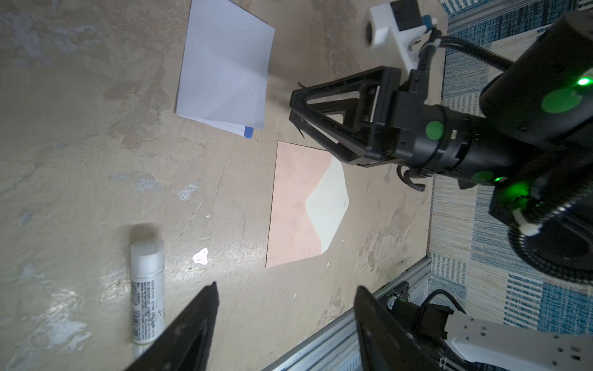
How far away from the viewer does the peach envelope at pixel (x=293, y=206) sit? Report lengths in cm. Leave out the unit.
30.4
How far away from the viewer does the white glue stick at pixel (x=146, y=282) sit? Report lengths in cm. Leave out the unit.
17.6
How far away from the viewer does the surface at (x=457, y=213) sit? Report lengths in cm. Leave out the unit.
67.1
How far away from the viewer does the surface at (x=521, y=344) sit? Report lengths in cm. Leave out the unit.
31.1
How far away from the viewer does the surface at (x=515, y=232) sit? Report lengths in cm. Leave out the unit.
17.1
